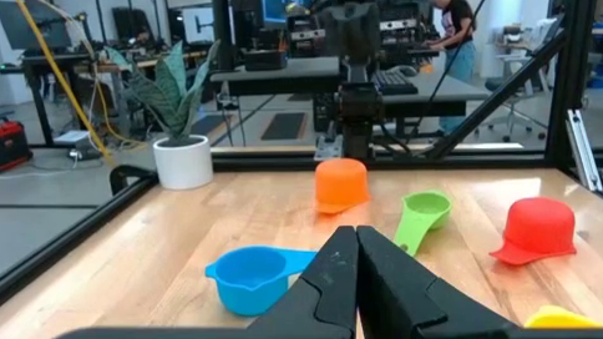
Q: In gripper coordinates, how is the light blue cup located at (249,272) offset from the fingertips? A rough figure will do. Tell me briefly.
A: I'd say 8 centimetres to the left, 17 centimetres down and 26 centimetres forward.
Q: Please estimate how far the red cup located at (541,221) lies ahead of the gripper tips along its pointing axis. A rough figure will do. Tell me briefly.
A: I'd say 32 centimetres.
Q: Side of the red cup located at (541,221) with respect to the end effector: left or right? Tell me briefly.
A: Confirmed: right.
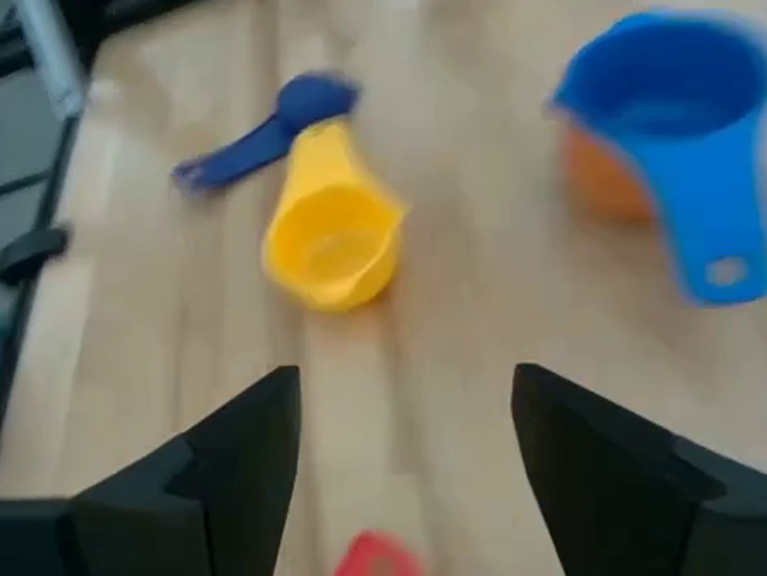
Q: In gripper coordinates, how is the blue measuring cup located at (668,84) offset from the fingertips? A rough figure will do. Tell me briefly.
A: I'd say 14 centimetres to the right, 6 centimetres up and 18 centimetres forward.
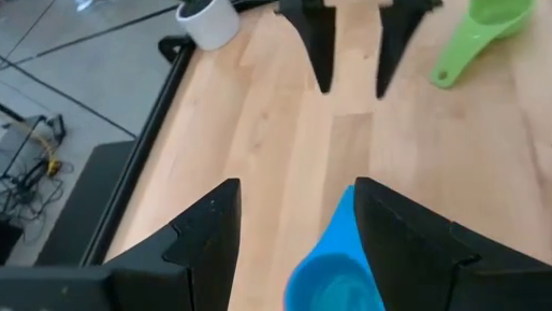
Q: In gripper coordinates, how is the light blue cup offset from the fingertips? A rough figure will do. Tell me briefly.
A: I'd say 4 centimetres to the right, 16 centimetres down and 12 centimetres forward.
